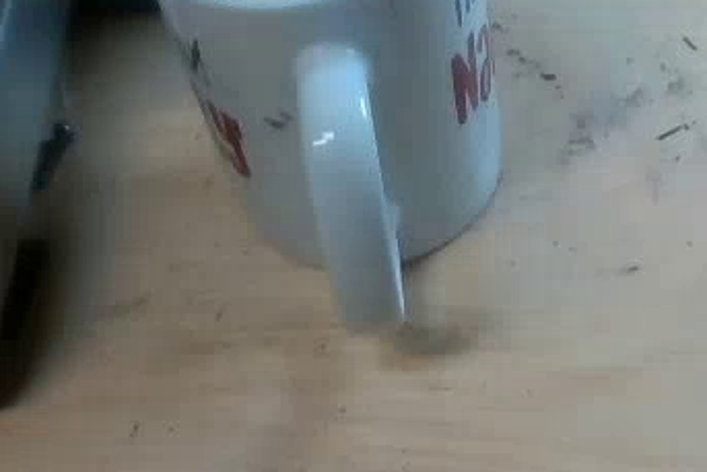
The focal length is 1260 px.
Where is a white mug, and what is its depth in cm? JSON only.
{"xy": [341, 64], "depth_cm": 28.3}
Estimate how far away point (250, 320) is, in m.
0.354
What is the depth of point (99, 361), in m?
0.353
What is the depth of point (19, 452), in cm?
34.1
